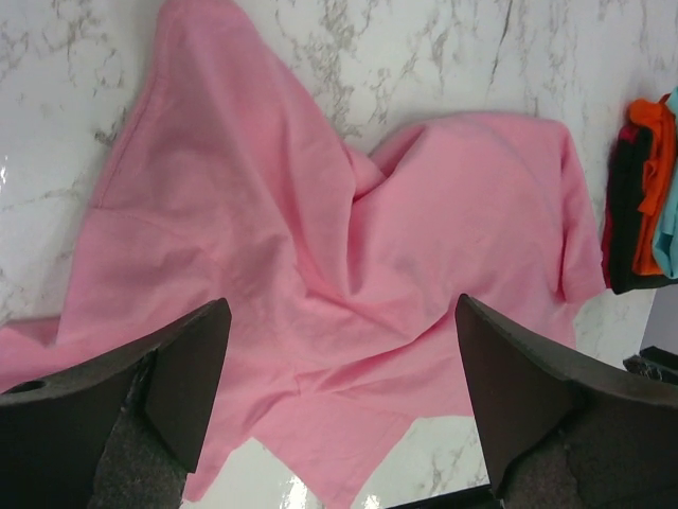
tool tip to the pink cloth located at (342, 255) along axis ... 102 mm
